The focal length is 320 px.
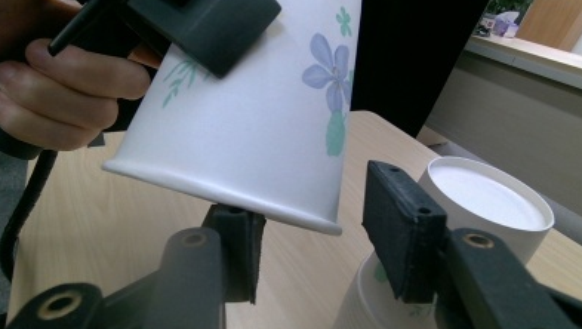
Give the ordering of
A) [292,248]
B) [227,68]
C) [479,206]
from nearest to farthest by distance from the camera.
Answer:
[227,68] < [479,206] < [292,248]

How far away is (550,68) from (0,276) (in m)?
2.08

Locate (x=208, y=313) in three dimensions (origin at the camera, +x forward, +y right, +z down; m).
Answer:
(0.050, -0.013, 0.023)

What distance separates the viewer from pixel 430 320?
14.8cm

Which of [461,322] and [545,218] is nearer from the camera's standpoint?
[461,322]

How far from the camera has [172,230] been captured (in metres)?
0.33

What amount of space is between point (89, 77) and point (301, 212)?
11.3 centimetres

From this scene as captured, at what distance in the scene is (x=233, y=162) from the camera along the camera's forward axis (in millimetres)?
93

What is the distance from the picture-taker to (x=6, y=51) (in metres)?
0.14

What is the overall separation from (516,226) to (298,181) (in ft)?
0.29

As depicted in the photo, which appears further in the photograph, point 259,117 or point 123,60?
point 123,60

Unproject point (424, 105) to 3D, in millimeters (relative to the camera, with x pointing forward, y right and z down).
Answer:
(1412, 581, -255)

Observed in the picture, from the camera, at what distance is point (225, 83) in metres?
0.10

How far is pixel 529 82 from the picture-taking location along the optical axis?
139.8cm

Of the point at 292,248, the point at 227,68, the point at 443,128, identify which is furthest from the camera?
the point at 443,128

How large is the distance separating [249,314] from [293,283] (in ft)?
0.17

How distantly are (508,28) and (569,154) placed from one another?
824mm

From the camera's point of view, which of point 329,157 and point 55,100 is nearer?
point 329,157

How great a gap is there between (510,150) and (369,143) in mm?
1304

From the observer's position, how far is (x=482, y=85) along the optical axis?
1564mm

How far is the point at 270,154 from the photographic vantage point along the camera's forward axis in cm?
9.7

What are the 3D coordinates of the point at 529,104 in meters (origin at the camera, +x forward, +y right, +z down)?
(1.414, 1.043, -0.263)

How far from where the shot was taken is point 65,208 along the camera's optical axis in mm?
326
